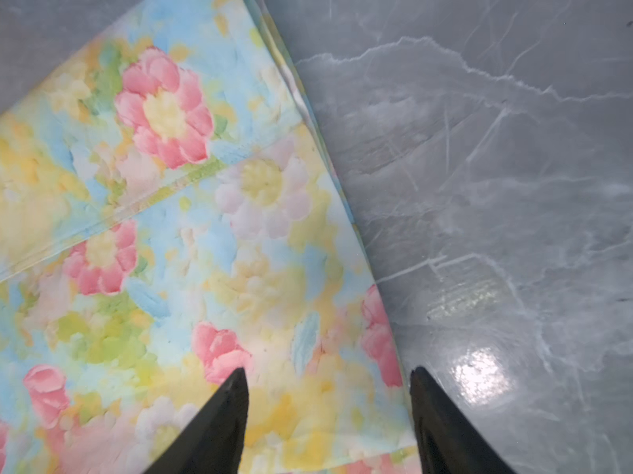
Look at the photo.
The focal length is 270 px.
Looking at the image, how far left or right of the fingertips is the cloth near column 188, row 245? 7.1 cm to the left
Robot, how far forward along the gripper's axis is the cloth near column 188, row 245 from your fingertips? 5.9 cm
